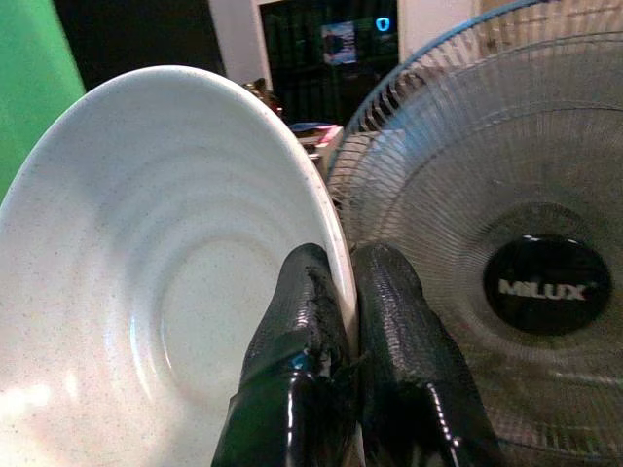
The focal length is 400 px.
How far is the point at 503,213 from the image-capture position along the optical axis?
1.015 ft

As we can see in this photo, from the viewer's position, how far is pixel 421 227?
13.64 inches

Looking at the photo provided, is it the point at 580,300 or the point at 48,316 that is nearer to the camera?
the point at 48,316

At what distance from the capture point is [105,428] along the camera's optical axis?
145 mm

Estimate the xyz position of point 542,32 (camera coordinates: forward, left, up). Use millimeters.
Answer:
(249, -147, 125)

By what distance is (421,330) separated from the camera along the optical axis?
6.4 cm

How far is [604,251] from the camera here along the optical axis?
0.925ft

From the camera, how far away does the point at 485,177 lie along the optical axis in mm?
309

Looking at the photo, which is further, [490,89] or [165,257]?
[490,89]

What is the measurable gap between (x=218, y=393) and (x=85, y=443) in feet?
0.172

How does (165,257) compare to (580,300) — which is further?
(580,300)

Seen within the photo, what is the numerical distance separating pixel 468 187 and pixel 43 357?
296 mm

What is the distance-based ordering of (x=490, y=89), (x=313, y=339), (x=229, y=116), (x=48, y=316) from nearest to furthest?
1. (x=313, y=339)
2. (x=229, y=116)
3. (x=48, y=316)
4. (x=490, y=89)

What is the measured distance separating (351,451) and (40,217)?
0.460ft

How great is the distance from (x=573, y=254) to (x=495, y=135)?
0.105 metres

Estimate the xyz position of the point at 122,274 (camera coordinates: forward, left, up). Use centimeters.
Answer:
(15.9, 7.7, -1.9)

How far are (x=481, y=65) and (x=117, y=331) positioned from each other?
0.280 metres

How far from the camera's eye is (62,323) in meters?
0.155

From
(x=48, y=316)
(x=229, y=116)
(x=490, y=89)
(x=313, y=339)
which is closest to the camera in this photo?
(x=313, y=339)

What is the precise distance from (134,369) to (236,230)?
0.069 metres

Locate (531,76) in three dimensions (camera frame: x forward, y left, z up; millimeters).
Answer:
(264, -148, 102)

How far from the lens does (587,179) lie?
0.273 m

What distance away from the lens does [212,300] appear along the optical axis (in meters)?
0.146
